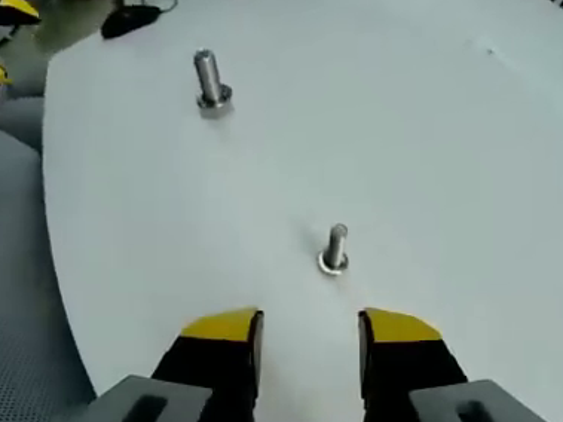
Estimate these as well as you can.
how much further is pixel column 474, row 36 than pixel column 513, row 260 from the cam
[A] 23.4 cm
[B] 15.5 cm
B
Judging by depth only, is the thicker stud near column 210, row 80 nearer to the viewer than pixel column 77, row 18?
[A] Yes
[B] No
A
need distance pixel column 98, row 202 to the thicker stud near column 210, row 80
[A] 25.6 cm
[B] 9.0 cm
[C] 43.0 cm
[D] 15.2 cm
D
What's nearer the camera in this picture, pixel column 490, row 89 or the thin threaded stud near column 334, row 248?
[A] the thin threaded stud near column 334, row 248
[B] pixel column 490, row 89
A
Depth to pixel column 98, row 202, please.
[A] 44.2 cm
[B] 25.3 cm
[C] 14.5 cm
B
